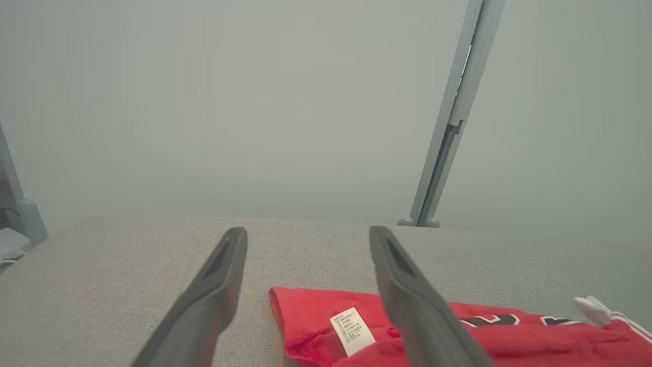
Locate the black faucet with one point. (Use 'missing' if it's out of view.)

missing

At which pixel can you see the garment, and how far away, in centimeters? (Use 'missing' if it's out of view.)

[531, 352], 23 cm

